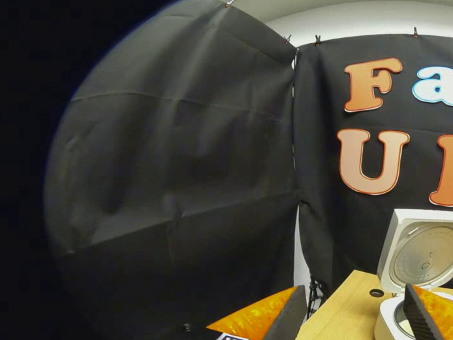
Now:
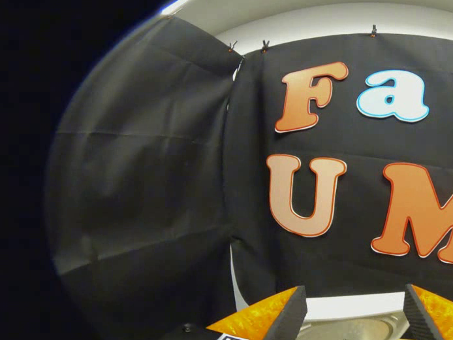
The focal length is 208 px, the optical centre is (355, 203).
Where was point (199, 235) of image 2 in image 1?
[275, 197]
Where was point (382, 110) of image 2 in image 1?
[432, 96]
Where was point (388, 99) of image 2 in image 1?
[436, 88]
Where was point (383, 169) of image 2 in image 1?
[437, 139]
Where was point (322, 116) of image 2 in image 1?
[385, 99]
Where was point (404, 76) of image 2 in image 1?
[446, 71]
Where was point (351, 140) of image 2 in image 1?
[409, 118]
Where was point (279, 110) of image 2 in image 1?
[346, 94]
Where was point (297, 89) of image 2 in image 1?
[360, 78]
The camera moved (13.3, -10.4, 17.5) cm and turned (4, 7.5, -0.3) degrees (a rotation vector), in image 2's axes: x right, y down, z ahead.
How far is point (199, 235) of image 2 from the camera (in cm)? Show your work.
In image 1: (275, 197)
Lens distortion: too large to triangulate
Estimated depth ~ 59.6 cm
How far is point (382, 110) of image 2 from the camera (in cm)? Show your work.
In image 1: (432, 96)
Lens distortion: too large to triangulate
Estimated depth ~ 57.9 cm
